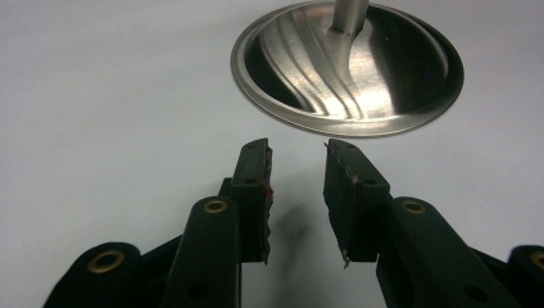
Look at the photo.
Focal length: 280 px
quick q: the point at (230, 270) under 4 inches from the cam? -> yes
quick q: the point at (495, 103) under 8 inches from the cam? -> yes
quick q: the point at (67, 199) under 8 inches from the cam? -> yes
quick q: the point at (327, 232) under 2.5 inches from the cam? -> no
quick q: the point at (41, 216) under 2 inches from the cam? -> no
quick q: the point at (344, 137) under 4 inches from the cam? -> no
